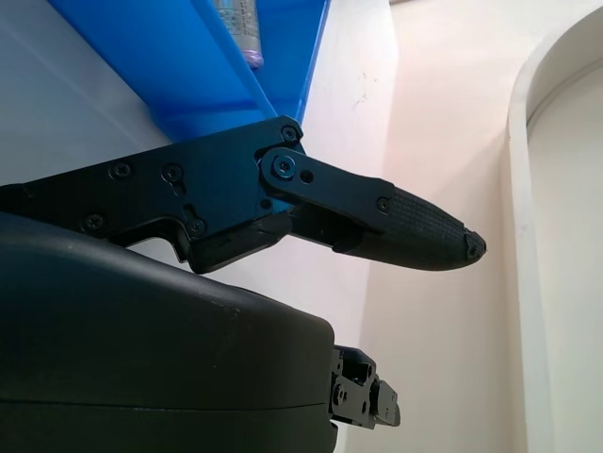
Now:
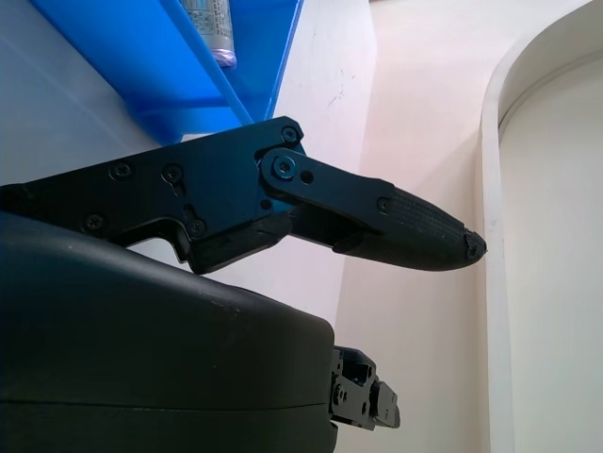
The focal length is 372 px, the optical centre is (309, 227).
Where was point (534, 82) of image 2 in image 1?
[563, 80]
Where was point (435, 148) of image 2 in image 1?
[460, 151]
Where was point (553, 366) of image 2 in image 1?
[592, 379]
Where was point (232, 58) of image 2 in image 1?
[259, 59]
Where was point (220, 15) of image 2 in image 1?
[246, 14]
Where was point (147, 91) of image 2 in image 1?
[174, 95]
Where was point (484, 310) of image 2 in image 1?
[518, 320]
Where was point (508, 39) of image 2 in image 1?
[534, 36]
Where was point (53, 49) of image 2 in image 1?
[80, 54]
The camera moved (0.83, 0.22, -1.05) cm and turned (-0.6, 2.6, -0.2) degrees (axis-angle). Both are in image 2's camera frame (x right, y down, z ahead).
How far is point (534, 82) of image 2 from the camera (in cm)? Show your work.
In image 1: (563, 80)
Lens distortion: small
Corrected for the turn = (563, 80) rotated by (0.6, -2.6, 0.2) degrees = (540, 81)
Shift in x = 540 - 534 = 6 px, too small to triangulate
Estimated depth ≈ 79.3 cm
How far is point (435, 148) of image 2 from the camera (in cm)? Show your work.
In image 1: (460, 151)
Lens distortion: small
Corrected for the turn = (460, 151) rotated by (0.6, -2.6, 0.2) degrees = (441, 149)
Shift in x = 441 - 435 = 6 px, too small to triangulate
Estimated depth ≈ 73.3 cm
